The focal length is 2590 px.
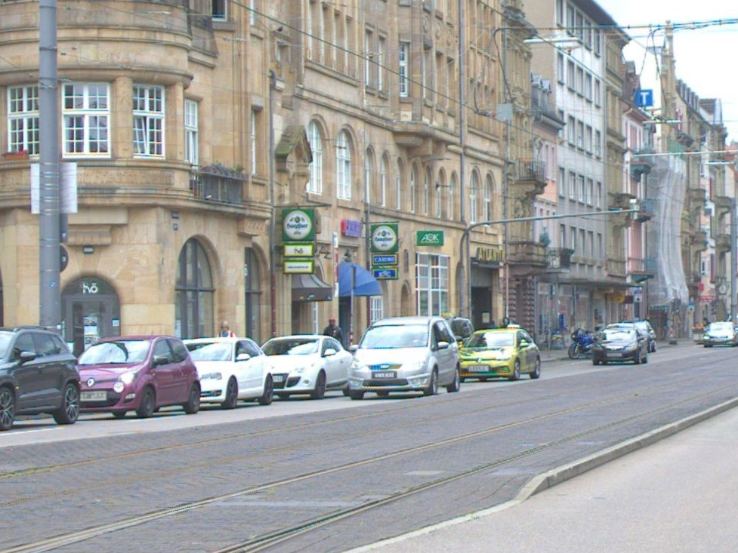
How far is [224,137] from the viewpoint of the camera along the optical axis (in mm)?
67690

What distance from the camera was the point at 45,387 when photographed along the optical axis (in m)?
39.8

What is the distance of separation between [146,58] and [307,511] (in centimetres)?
4271

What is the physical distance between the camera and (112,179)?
61542mm

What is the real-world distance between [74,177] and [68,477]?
27.6 m

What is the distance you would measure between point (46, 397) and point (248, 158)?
2924 centimetres

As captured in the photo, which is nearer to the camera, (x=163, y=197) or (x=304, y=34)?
(x=163, y=197)

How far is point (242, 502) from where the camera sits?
2109 cm

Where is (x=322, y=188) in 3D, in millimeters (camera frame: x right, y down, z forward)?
(-1371, -2607, 77128)

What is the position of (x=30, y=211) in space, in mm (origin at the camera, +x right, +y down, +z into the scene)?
(-8201, -1553, 62827)

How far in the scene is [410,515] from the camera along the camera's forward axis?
64.8 ft

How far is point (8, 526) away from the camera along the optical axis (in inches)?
737

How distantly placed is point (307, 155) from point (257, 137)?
6.19 meters

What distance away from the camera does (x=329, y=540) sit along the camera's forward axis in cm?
1750

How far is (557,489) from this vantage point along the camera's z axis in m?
23.2

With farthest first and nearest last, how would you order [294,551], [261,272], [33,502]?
[261,272], [33,502], [294,551]

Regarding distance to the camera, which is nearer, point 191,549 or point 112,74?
point 191,549

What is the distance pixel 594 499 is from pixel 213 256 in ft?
145

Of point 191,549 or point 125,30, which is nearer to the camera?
point 191,549

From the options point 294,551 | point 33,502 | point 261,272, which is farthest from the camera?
point 261,272

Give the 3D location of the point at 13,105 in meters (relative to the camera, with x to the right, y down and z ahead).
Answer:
(-8.58, -4.10, 62.59)

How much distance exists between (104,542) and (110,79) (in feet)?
148

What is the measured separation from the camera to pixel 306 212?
2935 inches
